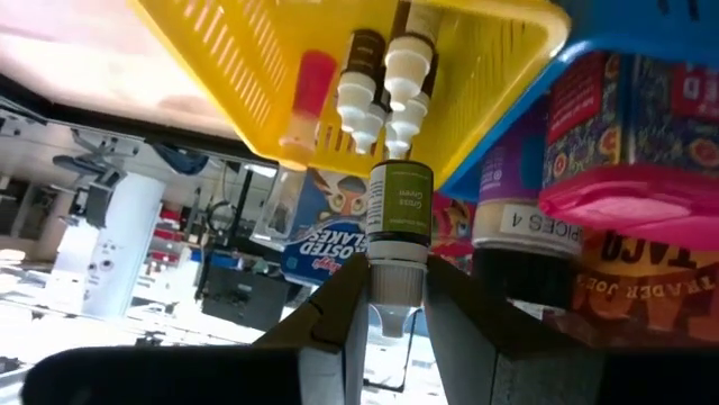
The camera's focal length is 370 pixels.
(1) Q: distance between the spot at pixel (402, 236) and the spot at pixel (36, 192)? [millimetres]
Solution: I'd say 6166 mm.
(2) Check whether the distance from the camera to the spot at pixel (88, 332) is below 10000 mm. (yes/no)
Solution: Yes
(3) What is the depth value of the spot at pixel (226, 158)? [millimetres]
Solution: Close to 409 mm.
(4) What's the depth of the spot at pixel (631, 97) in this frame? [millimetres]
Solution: The spot at pixel (631, 97) sits about 92 mm away.
